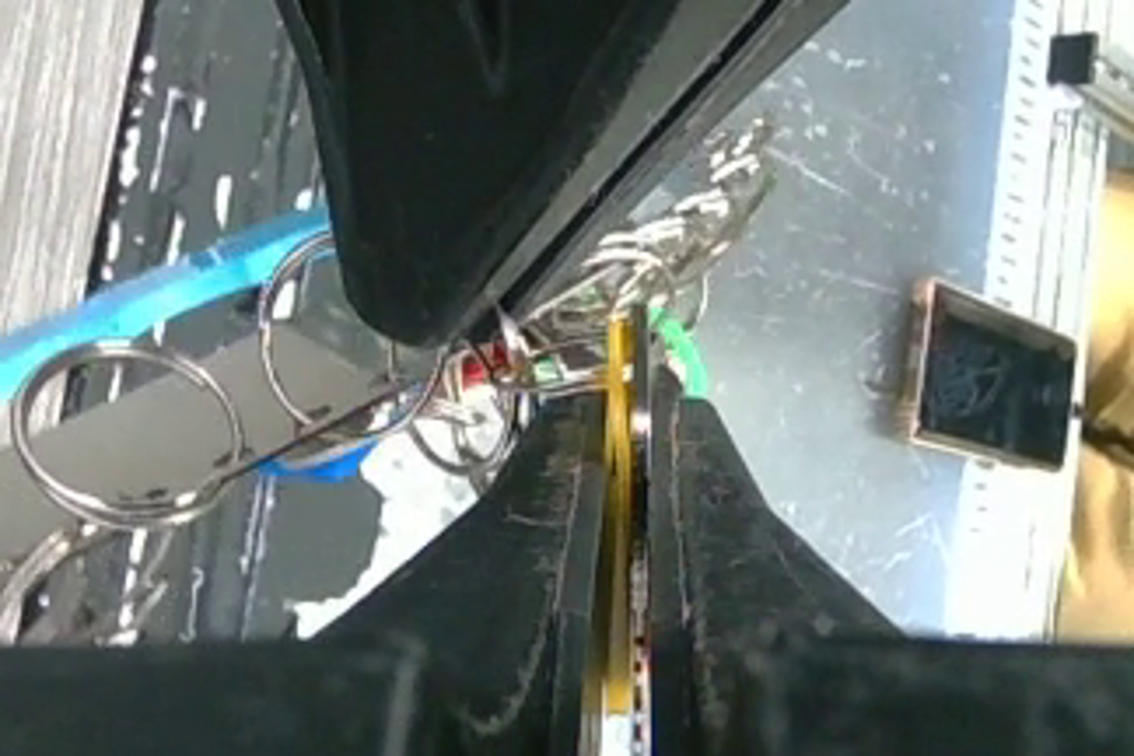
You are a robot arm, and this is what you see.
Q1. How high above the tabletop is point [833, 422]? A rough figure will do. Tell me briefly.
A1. Point [833, 422] is 0 in above the tabletop.

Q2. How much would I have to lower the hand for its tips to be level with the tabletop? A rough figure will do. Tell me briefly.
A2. The tool tip's height over the tabletop is 10 in.

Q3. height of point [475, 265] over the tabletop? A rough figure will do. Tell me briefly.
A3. Relative to the tabletop, the height of point [475, 265] is 10 in.

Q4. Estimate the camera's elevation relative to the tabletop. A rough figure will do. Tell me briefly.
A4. The camera is 14 in above the tabletop.

